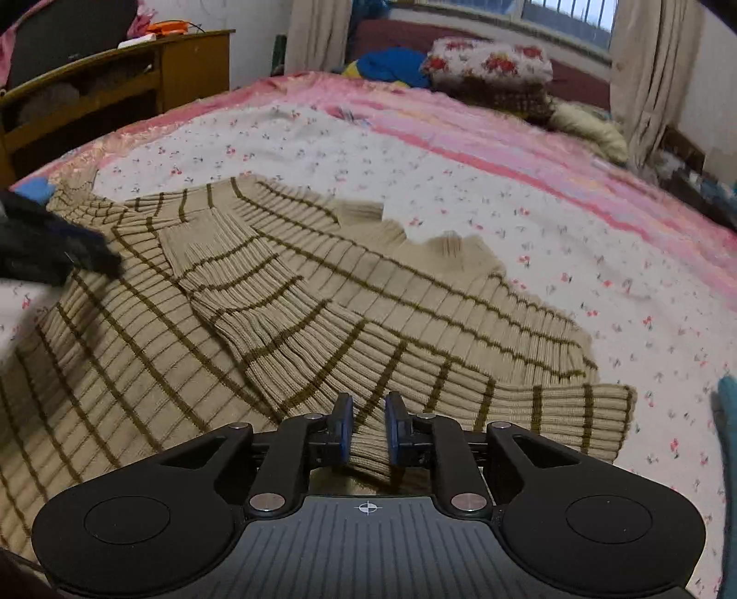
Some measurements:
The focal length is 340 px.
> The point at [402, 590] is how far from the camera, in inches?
Approx. 1.4 inches
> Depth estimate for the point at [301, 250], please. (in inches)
Approx. 9.8 inches
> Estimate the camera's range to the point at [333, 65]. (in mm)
Approx. 1780 millimetres
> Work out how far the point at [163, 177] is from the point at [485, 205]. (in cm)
Approx. 39.7 centimetres
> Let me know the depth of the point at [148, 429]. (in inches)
Approx. 5.8 inches
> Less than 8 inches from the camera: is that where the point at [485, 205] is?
No
